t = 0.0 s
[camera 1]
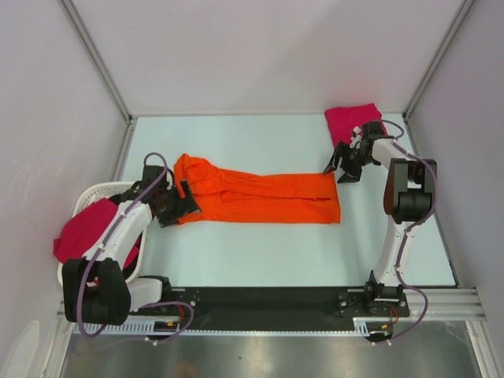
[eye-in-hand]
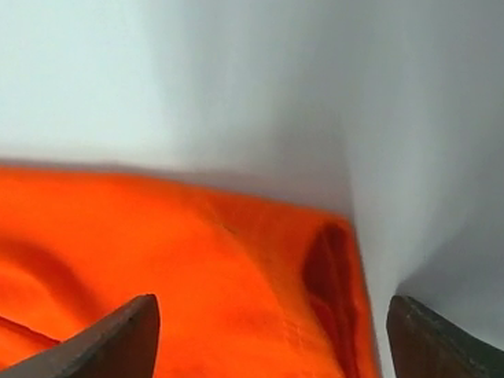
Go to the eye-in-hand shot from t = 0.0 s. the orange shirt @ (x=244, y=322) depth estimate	173 mm
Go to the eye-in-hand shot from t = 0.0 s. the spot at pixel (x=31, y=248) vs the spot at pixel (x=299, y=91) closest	the spot at pixel (x=299, y=91)
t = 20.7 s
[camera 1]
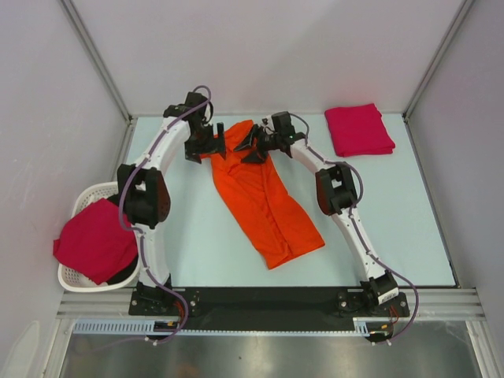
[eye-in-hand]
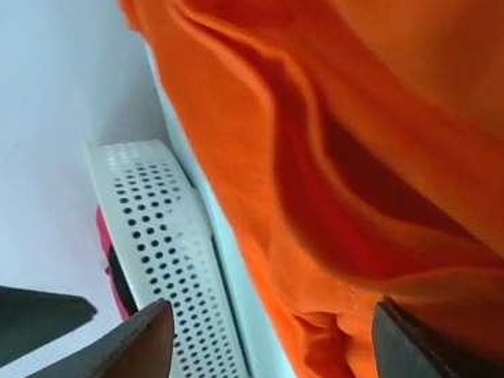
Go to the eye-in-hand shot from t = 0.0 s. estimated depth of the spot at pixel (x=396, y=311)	139 mm
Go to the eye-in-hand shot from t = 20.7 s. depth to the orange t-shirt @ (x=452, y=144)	99 mm
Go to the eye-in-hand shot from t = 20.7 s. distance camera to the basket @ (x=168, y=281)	491 mm
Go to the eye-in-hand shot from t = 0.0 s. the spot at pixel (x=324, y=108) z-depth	144 mm
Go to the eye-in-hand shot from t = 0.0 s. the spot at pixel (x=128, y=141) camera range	196 mm
